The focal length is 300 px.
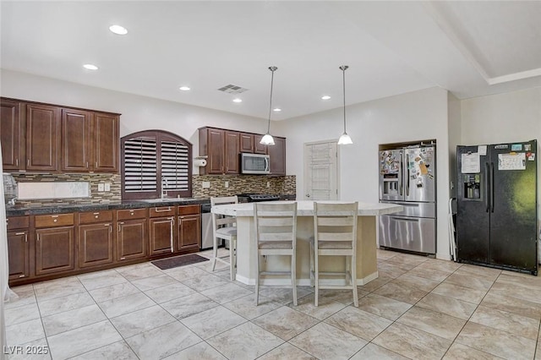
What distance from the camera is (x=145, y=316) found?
110 inches

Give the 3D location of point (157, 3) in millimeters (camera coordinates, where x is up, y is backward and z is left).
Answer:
(1465, -2496, 938)

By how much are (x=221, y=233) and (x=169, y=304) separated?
45.1 inches

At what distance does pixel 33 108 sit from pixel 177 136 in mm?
2160

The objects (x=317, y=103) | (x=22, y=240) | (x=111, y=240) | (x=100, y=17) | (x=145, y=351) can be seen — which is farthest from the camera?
(x=317, y=103)

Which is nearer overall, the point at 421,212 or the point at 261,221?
the point at 261,221

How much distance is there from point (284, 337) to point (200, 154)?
13.3 ft

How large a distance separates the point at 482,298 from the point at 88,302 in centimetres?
412

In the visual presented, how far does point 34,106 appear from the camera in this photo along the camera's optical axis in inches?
151

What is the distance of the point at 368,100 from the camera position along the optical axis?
5473mm

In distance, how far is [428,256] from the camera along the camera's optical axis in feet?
15.7

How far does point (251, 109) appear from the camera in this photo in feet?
20.1

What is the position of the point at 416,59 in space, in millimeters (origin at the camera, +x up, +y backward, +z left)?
(1354, -3375, -1639)

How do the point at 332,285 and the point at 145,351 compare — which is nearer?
the point at 145,351

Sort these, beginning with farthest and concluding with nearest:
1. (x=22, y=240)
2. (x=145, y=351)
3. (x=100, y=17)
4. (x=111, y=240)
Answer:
(x=111, y=240) > (x=22, y=240) > (x=100, y=17) > (x=145, y=351)

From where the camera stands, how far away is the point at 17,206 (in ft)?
12.6

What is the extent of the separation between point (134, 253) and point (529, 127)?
6.12 meters

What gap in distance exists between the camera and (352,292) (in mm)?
3334

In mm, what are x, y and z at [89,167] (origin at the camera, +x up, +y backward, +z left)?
(174, -4266, 2575)

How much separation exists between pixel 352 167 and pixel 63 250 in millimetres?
4753

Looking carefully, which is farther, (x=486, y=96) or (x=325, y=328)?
(x=486, y=96)

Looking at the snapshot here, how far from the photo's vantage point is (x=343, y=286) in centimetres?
313

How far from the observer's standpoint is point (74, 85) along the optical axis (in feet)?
14.5
